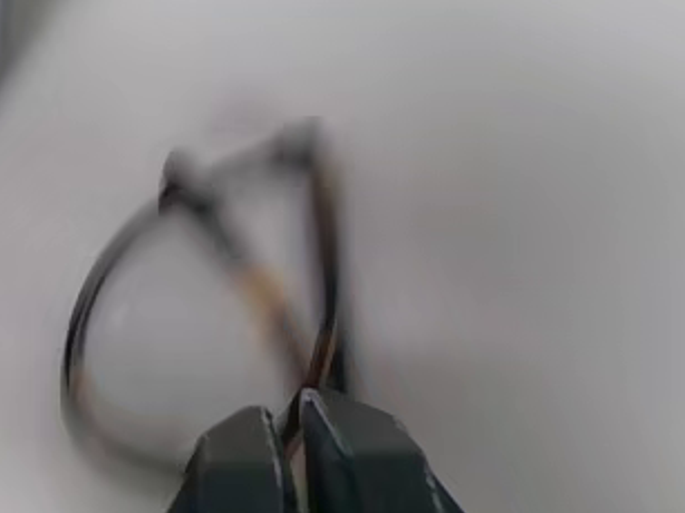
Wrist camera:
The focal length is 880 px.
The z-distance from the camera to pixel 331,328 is 5 inches.
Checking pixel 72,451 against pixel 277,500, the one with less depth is pixel 277,500.
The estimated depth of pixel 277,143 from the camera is 5 inches.
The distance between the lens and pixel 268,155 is 5 inches.
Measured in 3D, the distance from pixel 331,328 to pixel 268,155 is 1 inch.
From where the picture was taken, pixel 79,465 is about 4 inches away.
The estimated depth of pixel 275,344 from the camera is 5 inches.
